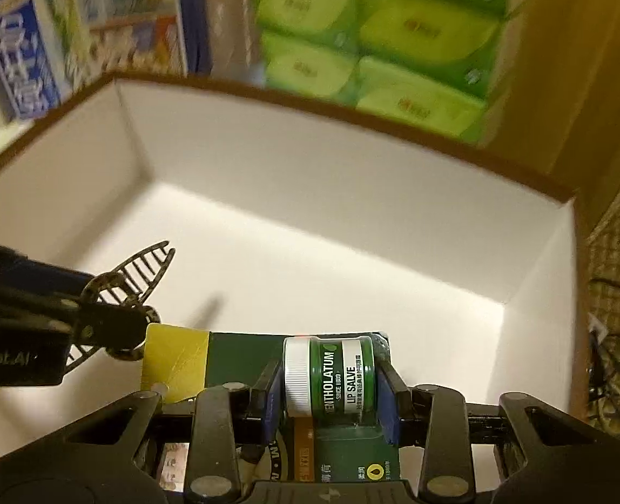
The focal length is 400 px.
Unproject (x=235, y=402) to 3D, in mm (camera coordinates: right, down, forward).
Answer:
(-19, 37, 95)

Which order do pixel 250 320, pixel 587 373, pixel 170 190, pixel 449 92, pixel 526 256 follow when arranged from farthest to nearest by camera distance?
pixel 170 190
pixel 449 92
pixel 250 320
pixel 526 256
pixel 587 373

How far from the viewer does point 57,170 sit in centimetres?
26.0

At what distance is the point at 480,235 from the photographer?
23.9 cm

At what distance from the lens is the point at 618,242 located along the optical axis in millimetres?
570

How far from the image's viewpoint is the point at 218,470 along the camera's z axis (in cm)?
6.1

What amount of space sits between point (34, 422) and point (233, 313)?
165 mm

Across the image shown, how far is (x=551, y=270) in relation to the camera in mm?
196

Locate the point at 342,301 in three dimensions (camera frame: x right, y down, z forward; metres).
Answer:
(0.022, 0.034, 0.277)

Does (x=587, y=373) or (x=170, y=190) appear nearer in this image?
(x=587, y=373)

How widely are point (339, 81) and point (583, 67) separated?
1.358 ft

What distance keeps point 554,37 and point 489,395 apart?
0.517m

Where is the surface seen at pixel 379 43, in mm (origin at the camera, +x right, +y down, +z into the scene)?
(61, -190, 328)

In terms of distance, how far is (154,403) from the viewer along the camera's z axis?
0.085 meters

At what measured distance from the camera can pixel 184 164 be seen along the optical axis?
1.041 ft

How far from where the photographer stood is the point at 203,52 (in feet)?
1.463

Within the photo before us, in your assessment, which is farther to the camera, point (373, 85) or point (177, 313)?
point (373, 85)

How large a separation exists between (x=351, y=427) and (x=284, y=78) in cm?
40.1

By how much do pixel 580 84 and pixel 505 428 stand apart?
0.646m

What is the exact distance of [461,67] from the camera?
295 mm

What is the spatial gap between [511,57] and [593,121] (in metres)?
0.409

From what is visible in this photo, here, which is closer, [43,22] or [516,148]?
[43,22]

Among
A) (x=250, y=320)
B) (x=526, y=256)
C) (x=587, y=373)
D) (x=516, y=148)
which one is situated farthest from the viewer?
(x=516, y=148)
